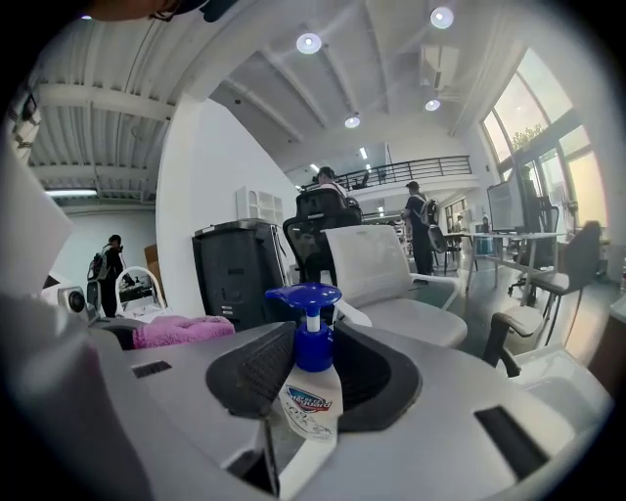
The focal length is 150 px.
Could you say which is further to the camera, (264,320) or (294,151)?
(294,151)

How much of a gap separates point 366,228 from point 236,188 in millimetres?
2296

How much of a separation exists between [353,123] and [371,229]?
17.029 ft

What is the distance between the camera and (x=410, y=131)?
13.350ft

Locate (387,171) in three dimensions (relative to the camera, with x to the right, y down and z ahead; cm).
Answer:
(278.6, -297.3, 485.7)

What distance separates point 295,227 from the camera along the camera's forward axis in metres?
0.936

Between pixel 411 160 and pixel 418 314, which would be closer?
pixel 418 314

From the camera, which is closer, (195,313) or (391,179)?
(195,313)

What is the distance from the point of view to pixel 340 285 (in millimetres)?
664

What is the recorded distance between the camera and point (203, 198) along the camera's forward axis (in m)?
1.666

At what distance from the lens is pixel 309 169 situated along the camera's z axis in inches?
235.65

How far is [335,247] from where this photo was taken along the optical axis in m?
0.731

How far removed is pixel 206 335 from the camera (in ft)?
0.222

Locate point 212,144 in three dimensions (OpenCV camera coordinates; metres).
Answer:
(-1.559, -1.643, 1.730)

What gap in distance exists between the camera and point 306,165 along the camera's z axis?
5.854 metres

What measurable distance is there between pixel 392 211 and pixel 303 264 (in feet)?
17.263

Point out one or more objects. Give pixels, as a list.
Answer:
- soap dispenser (311,394)

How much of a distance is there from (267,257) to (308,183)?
6144mm
